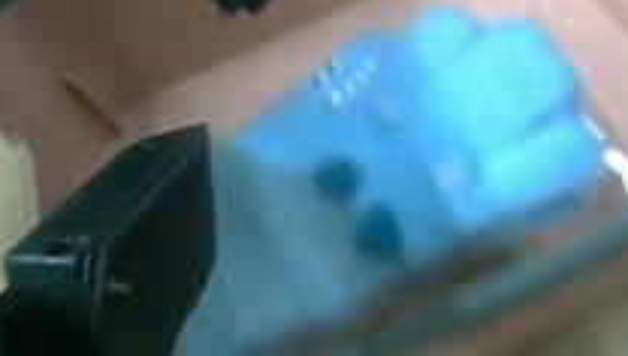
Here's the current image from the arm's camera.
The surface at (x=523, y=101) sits 0.175 m from the camera.
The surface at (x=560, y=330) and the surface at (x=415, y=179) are 0.081 m apart.
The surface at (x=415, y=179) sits 0.179 m from the camera.
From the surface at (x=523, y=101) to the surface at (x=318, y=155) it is 0.061 m.
